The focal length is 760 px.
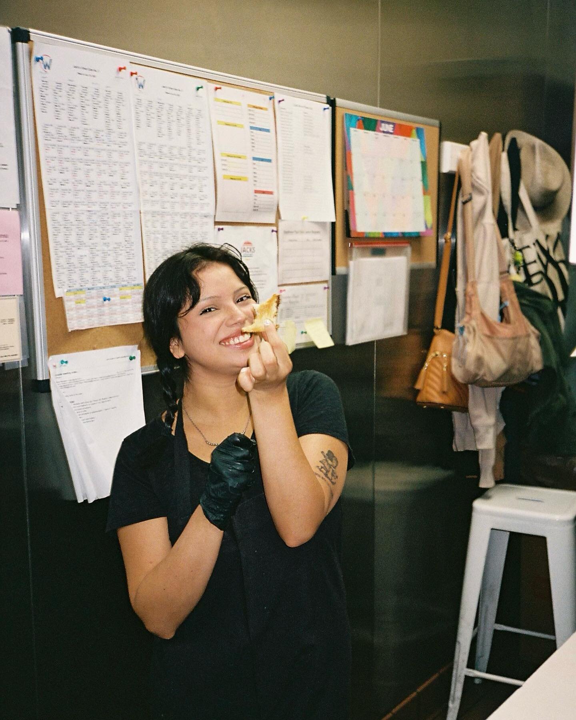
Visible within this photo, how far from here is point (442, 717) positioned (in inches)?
115

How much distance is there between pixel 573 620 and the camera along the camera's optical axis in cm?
257

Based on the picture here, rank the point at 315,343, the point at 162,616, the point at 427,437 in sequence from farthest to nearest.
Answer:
the point at 427,437 > the point at 315,343 > the point at 162,616

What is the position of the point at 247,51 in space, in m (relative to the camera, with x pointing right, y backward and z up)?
(-0.11, -1.99, 0.81)

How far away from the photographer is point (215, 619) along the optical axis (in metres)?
1.49

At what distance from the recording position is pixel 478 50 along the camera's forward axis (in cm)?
292

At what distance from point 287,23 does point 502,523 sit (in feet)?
5.85

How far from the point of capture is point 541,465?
3.12 metres

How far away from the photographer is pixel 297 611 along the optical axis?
1.51 m

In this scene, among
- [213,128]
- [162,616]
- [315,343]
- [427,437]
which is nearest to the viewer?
[162,616]

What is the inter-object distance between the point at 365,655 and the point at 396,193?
1568 mm

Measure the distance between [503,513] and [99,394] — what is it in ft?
5.24

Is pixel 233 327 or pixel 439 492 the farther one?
pixel 439 492

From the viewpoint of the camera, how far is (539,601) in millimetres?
3336

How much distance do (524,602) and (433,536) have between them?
0.81 meters

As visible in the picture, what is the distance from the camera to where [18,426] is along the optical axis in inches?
61.8

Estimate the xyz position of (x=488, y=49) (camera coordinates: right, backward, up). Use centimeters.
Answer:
(78, -297, 121)

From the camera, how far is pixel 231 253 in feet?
6.31

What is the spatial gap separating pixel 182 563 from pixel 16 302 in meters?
0.62

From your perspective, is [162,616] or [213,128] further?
[213,128]

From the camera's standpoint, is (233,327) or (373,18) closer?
(233,327)

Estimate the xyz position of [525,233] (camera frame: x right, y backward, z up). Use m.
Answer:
(0.92, -2.96, 0.50)

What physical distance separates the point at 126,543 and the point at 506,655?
2.33 metres
